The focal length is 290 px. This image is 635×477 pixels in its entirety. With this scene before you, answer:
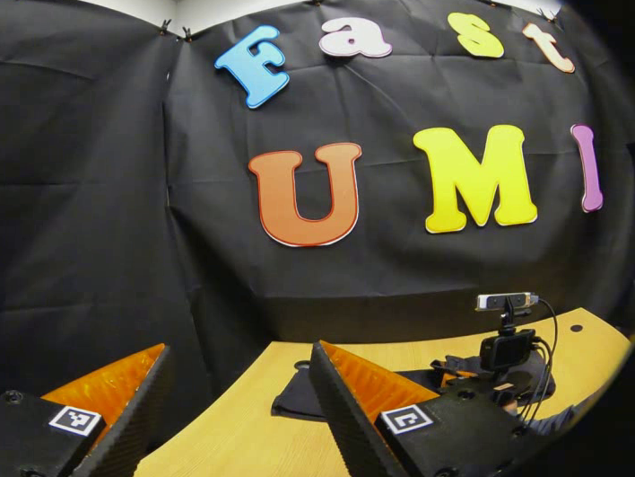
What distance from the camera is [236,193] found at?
0.837 meters

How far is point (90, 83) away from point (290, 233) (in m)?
0.801

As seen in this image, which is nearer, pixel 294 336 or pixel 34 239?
pixel 34 239

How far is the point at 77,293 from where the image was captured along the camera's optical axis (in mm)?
503

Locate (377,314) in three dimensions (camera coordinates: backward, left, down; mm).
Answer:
(-795, -180, 246)

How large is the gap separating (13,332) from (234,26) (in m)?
1.378

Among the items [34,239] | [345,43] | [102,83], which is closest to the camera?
[34,239]

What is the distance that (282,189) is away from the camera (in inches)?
32.39

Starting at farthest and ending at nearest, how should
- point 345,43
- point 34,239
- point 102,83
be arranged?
point 345,43 > point 102,83 > point 34,239

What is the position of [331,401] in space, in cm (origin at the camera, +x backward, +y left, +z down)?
(-10.8, -1.1, 8.1)

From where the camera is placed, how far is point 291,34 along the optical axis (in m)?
0.800

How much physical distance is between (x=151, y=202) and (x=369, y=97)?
761mm

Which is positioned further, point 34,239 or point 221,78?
point 221,78

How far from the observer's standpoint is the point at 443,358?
0.678 m

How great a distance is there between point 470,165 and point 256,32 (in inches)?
35.79

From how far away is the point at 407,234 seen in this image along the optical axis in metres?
0.758

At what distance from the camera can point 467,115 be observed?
2.344 feet

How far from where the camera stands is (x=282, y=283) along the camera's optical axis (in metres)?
0.828

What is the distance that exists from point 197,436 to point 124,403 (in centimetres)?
46.9

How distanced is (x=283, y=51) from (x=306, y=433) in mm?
1205

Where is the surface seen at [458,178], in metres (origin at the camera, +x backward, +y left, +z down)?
(-0.726, -0.407, -0.181)

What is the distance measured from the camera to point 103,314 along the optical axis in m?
0.564

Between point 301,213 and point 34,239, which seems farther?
point 301,213
